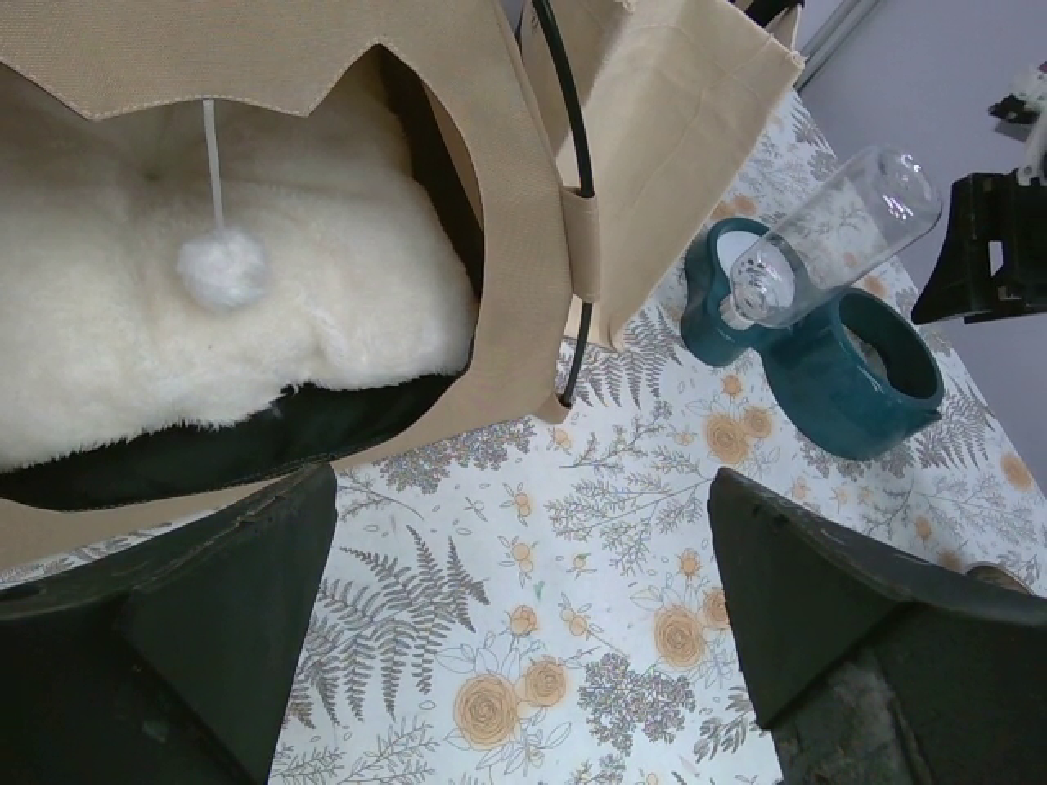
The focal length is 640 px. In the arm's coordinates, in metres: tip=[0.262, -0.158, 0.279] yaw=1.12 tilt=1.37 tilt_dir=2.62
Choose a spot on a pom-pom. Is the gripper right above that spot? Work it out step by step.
Pom-pom: pixel (223, 269)
Spot straight below the gripper: (358, 634)
Offset right in the image: about -0.098 m
Offset up in the image: about 0.135 m
Image right, in the arm's axes = (cos(yaw), sin(yaw)) = (cos(1.12), sin(1.12)) = (0.436, 0.900)
Image up, in the arm's axes = (-sin(yaw), cos(yaw)) = (-0.900, 0.436)
Move = offset right * image right + offset up * image up = -0.098 * (0.436, 0.900) + 0.135 * (-0.900, 0.436) = (-0.164, -0.029) m
Goal = tip + move = (0.262, -0.158) + (-0.164, -0.029) = (0.098, -0.187) m
Length of the move = sqrt((-0.164)^2 + (-0.029)^2) = 0.167 m
Lined up (within 0.02 m)? 0.167 >= 0.02, so no
